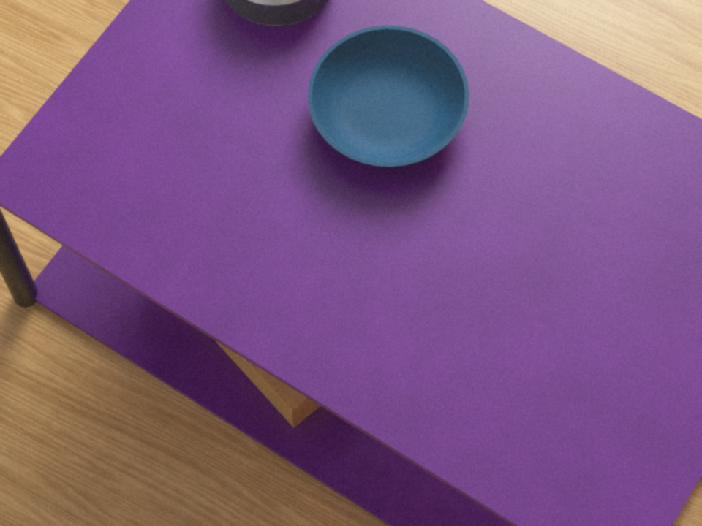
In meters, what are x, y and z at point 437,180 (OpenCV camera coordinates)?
(0.059, -0.056, 1.158)

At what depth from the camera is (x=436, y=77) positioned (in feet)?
3.873

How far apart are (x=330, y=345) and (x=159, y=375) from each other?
0.760 feet

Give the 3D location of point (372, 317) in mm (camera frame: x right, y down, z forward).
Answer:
(14, 36, 1118)

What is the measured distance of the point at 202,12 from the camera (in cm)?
121.5

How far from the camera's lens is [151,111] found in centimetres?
118.3

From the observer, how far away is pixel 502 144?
116.9cm

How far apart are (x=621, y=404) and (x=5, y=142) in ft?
1.881

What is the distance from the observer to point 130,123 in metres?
1.179

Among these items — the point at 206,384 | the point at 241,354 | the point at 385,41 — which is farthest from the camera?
the point at 206,384

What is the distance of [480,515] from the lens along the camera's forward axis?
1251 mm

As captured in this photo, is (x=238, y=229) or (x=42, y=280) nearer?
(x=238, y=229)

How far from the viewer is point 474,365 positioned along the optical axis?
3.621ft

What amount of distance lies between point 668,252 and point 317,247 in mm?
233

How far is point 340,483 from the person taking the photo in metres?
1.262

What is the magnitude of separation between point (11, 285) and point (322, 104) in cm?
29.4

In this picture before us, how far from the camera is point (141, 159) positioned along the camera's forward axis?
3.831ft

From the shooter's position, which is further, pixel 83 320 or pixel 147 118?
pixel 83 320

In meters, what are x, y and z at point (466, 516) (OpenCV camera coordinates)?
(0.085, 0.185, 1.251)

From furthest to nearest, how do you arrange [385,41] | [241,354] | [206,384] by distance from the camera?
[206,384] → [385,41] → [241,354]

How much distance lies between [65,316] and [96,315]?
0.080 feet

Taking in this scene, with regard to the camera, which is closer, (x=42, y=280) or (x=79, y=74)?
(x=79, y=74)

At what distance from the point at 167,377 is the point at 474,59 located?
337 mm
